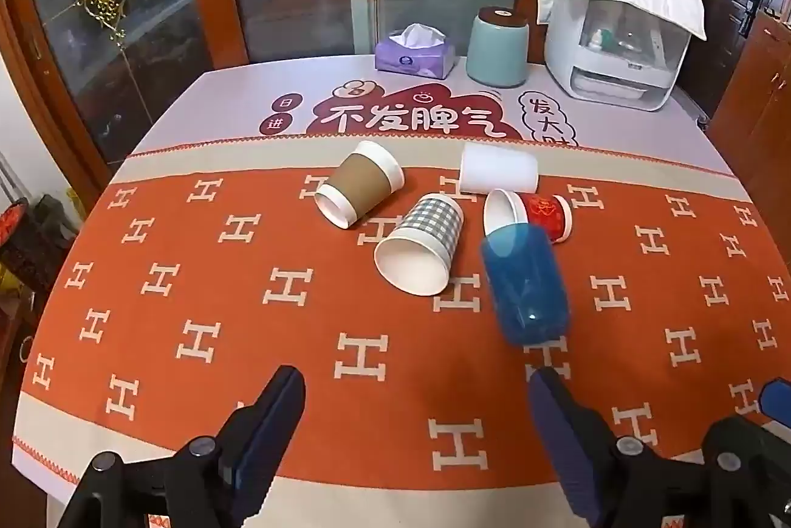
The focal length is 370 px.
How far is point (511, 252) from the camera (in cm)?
34.5
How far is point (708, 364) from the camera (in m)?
0.328
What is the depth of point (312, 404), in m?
0.313
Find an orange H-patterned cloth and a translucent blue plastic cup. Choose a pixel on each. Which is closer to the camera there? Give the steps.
Orange H-patterned cloth: at (206, 271), depth ≈ 38.9 cm
Translucent blue plastic cup: at (527, 288), depth ≈ 32.9 cm
Compare the depths: 32.9 < 38.9
Closer: translucent blue plastic cup
